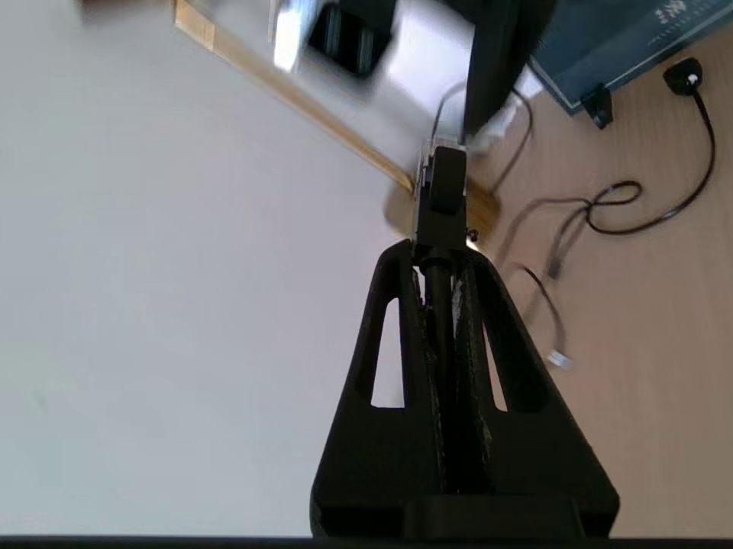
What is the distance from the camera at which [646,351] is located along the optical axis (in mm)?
358

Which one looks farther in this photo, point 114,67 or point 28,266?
point 114,67

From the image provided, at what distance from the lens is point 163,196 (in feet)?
1.70

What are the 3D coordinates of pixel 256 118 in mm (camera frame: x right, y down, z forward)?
(-134, -194, 623)

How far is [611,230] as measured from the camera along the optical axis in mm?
454

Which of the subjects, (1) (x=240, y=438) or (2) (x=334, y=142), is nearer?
(1) (x=240, y=438)

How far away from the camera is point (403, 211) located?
2.152ft

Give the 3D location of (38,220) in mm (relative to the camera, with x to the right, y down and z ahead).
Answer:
(-286, -47, 449)

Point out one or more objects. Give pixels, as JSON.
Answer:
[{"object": "ethernet cable", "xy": [560, 359]}]

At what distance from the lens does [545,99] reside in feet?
2.25

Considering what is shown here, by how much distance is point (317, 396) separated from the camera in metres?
0.52

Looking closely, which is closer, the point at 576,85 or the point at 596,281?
the point at 596,281

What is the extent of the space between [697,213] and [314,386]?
0.39 meters

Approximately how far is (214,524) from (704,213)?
1.586 feet

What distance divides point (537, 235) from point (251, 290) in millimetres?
317

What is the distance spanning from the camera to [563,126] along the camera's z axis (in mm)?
616

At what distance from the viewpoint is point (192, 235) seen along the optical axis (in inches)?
20.47

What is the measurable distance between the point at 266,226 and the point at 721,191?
1.445ft
